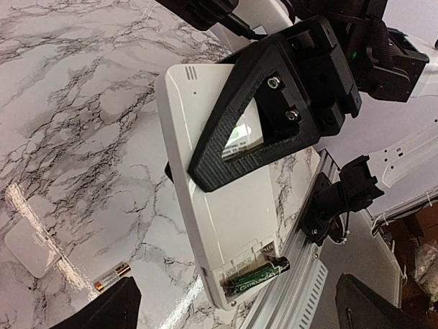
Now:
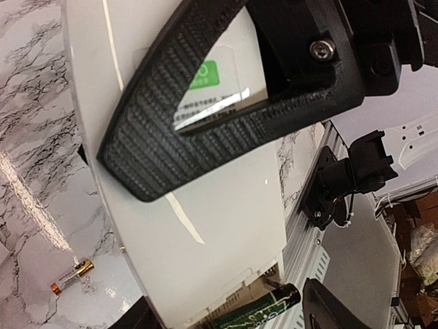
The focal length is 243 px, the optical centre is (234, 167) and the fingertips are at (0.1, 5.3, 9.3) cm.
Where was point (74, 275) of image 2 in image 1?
[114, 275]
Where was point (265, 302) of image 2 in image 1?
[266, 266]
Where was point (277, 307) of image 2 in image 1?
[275, 269]
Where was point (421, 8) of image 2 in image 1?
[375, 62]
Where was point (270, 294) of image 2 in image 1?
[270, 263]
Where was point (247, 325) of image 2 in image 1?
[255, 280]
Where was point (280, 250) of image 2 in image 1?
[274, 231]
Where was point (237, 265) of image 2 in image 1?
[248, 237]
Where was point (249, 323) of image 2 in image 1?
[256, 279]
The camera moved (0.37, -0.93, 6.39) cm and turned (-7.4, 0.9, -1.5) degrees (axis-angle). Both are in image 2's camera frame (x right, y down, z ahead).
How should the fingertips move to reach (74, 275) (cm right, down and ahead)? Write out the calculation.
Match in image 1: (114, 275)
Lens distortion: too large to triangulate
Depth ≈ 15.6 cm
Right of the camera ≈ -13.2 cm
Down from the camera ≈ 8.9 cm
From the fingertips = (right, down, depth) − fingertips = (-13.2, 8.9, 15.6) − (0.1, 5.3, 9.3) = (-13.3, 3.6, 6.3) cm
Would the fingertips close on that exact spot? no
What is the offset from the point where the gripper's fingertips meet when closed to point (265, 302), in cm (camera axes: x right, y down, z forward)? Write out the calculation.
Match in image 1: (266, 266)
Lens distortion: too large to triangulate
Depth ≈ 8.5 cm
Right of the camera ≈ 1.2 cm
Down from the camera ≈ 5.3 cm
From the fingertips = (right, down, depth) − fingertips = (1.2, 5.3, 8.5) − (0.1, 5.3, 9.3) = (1.1, 0.0, -0.8) cm
Would the fingertips close on that exact spot? yes
